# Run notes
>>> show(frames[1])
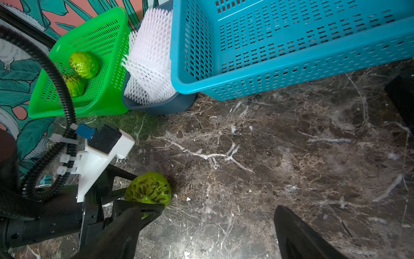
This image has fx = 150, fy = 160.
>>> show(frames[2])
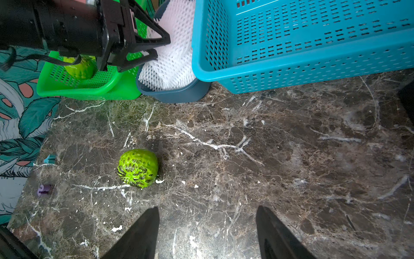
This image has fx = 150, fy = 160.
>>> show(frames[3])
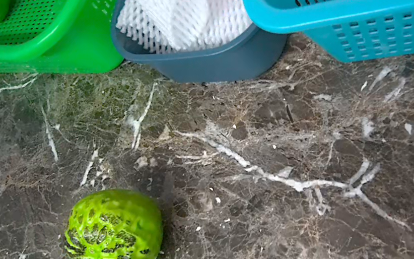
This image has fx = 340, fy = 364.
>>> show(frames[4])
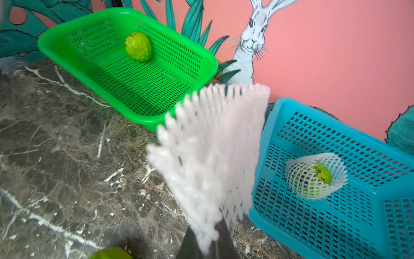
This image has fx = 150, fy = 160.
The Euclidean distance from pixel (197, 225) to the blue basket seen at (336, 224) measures 0.394 meters.
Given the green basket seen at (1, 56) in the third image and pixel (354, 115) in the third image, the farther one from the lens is the green basket seen at (1, 56) in the third image.
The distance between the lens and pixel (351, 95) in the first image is 0.206 meters.
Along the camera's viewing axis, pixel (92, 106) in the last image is 0.371 meters out.
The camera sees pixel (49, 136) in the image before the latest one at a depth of 0.455 meters.
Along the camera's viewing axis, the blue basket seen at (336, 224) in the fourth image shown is 0.309 meters out.
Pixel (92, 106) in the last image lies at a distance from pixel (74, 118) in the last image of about 0.048 meters.
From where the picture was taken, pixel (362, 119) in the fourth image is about 0.349 meters away.
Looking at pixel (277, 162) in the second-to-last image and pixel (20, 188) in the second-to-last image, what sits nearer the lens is pixel (277, 162) in the second-to-last image.
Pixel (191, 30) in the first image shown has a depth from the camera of 0.256 meters.
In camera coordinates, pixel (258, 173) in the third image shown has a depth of 0.290 meters.
